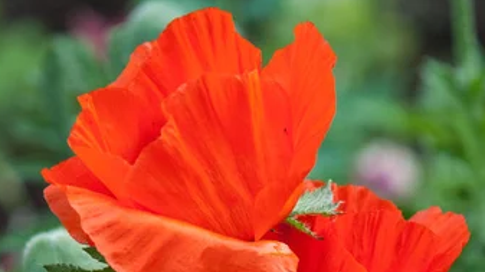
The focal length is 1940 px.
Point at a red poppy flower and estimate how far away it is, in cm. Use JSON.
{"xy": [196, 159], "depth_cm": 68.0}
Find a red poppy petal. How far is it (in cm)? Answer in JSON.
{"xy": [180, 254], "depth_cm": 66.1}
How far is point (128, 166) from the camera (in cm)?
67.8
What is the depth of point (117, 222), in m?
0.665
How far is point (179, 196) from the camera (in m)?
0.683
